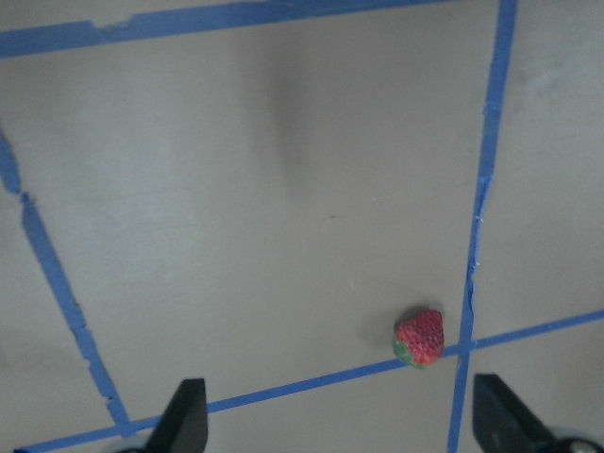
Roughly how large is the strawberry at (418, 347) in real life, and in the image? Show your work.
Actual span ≈ 3.3 cm
Opposite edges: (418, 314), (418, 367)
Span in the image = 367 - 314 = 53 px
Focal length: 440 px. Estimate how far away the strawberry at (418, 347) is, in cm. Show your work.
Depth = focal length · actual span / span in the image = 440 · 3.3 / 53 = 27.4 cm
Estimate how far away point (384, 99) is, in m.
0.22
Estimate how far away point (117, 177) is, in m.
0.21
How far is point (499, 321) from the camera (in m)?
0.32
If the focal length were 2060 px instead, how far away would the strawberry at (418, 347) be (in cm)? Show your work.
Depth = focal length · actual span / span in the image = 2060 · 3.3 / 53 = 128.3 cm
